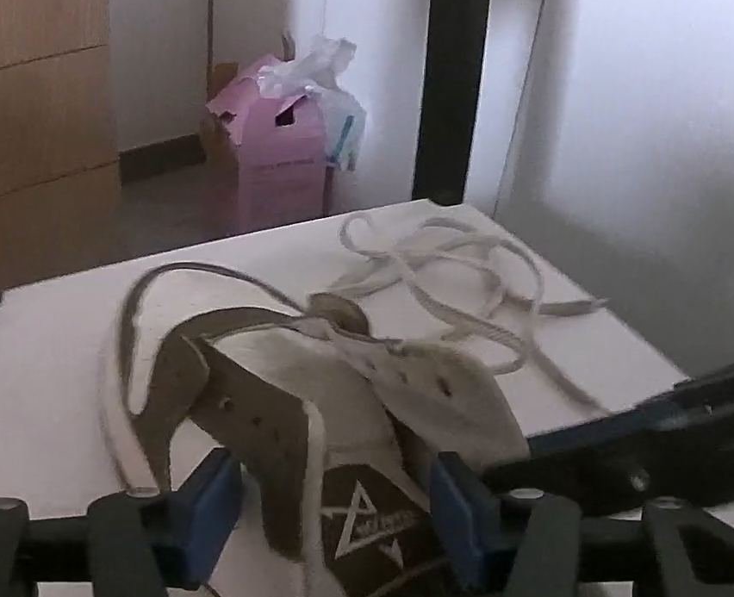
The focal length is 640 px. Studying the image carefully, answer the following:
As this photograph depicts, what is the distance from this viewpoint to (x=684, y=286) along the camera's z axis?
0.541 m

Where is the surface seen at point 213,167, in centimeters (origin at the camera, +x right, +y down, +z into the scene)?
(-23.4, -20.1, 95.8)

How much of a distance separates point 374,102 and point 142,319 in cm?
64.9

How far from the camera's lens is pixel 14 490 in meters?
0.232

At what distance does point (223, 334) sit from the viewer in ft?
0.607

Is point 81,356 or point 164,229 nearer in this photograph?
point 81,356

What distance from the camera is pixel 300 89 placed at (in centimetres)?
83.5

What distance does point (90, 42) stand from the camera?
59.3cm

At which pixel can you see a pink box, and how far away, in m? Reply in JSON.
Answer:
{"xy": [275, 147], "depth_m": 0.853}

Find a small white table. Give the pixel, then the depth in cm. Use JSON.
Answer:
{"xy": [23, 425], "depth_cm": 26.0}

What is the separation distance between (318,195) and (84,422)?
704mm

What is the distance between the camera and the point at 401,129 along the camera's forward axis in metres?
0.801

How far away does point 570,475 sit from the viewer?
0.139m

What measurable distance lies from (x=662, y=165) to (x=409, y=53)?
349 millimetres

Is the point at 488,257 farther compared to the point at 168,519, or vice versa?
the point at 488,257

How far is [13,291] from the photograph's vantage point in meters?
0.330

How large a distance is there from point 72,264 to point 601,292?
23.78 inches

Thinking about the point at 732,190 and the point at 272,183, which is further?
the point at 272,183

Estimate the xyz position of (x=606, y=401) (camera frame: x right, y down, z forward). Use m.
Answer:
(0.122, 0.051, 0.310)
